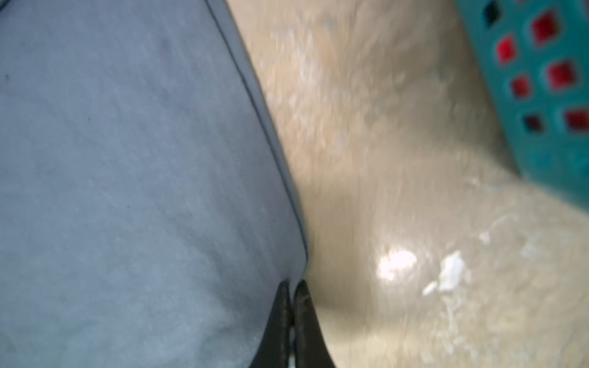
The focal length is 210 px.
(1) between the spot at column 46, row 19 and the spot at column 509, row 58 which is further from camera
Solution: the spot at column 46, row 19
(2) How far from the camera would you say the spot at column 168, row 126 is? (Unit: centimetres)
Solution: roughly 9.0 centimeters
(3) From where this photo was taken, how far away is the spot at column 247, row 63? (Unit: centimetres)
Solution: roughly 8.8 centimeters
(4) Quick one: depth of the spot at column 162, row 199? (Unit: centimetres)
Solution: roughly 9.3 centimeters
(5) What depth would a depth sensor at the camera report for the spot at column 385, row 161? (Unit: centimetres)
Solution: roughly 8.6 centimeters
